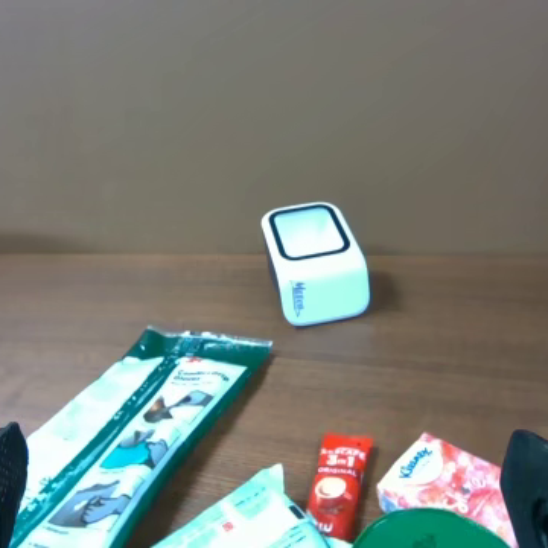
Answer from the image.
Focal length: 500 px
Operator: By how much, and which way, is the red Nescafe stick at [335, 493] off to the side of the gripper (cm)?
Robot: right by 4.2cm
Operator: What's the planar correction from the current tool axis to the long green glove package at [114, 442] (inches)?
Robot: left by 4.2in, down by 7.2in
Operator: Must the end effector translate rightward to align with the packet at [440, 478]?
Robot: yes
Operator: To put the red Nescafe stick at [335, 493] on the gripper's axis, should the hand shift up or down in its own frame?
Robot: down
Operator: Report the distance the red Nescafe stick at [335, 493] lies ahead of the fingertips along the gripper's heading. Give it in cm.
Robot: ~14.1cm
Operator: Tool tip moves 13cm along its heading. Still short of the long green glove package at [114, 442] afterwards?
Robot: yes
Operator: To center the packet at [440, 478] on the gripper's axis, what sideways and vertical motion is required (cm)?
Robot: right by 10.2cm, down by 15.6cm
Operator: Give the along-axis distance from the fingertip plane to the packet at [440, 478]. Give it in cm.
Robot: ~13.9cm
